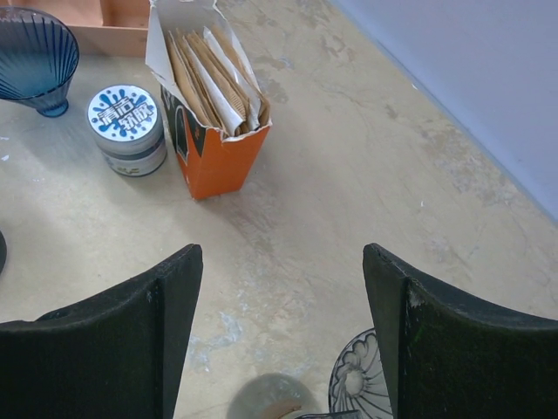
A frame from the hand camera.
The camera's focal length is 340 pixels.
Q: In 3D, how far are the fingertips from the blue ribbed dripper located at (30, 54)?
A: 354mm
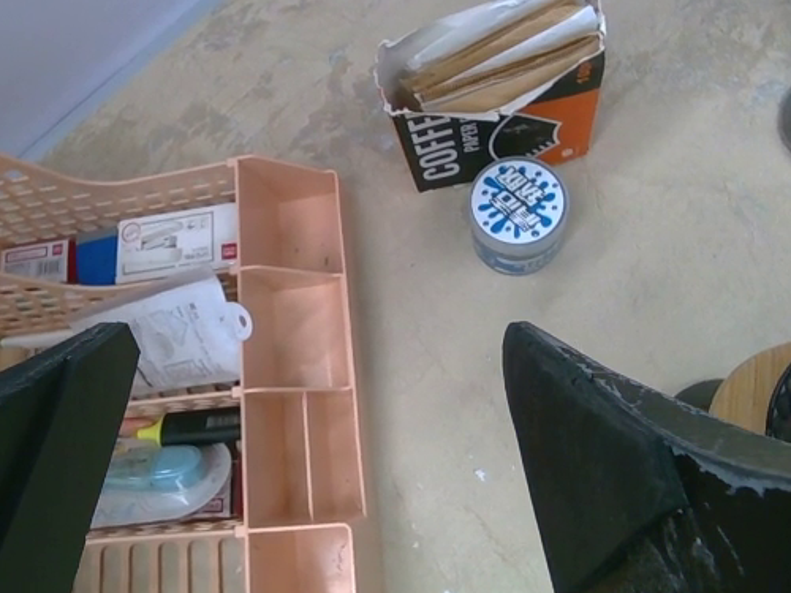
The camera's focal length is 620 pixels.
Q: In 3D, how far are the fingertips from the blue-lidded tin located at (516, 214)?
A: 281mm
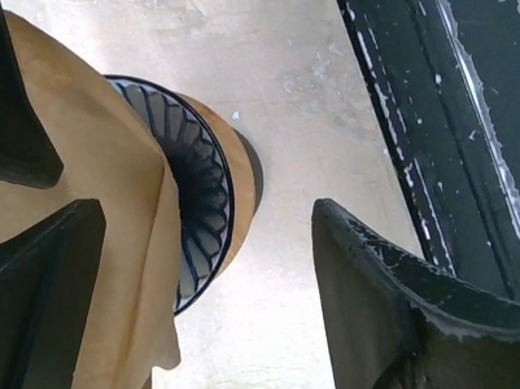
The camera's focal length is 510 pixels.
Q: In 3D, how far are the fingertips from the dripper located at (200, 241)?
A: 46mm
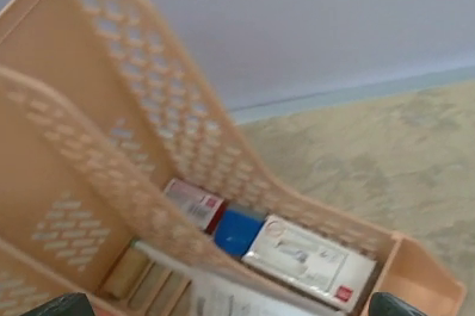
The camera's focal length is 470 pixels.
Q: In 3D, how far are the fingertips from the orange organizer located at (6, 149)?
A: 251mm
